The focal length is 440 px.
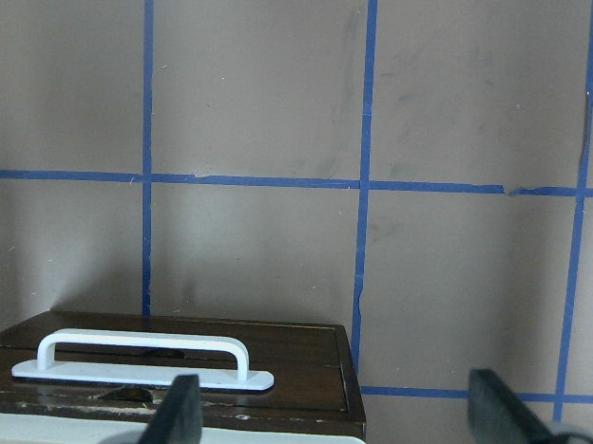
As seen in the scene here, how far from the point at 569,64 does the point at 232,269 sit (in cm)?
43.5

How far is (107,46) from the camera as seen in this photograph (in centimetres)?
48.4

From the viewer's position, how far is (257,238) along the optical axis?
0.50 meters

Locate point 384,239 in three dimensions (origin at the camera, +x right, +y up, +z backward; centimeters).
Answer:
(9.9, -2.0, -49.6)

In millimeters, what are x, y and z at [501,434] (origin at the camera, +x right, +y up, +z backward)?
(57, -59, -121)

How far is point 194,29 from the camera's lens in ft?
1.57

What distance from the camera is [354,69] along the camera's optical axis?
0.48 metres

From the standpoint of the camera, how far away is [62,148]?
49.8 cm

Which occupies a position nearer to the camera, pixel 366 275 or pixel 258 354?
pixel 258 354

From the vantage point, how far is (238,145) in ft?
1.61

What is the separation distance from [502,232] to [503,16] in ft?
0.77

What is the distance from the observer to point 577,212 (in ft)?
1.59

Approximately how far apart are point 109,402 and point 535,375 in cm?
45.4

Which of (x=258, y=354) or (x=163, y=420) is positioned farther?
(x=258, y=354)

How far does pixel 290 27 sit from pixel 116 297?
0.36 meters

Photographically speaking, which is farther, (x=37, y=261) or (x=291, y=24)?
(x=37, y=261)

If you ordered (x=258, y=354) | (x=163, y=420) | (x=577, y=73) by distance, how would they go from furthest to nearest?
(x=577, y=73) → (x=258, y=354) → (x=163, y=420)

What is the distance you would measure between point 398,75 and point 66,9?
0.37m

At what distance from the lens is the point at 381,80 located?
0.48 meters

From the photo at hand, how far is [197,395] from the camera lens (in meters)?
0.14

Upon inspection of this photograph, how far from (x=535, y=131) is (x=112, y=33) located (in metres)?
0.48

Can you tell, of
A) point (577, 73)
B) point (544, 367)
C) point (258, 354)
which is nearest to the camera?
point (258, 354)

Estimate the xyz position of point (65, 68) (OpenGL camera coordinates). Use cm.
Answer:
(-25.7, 17.1, -48.8)
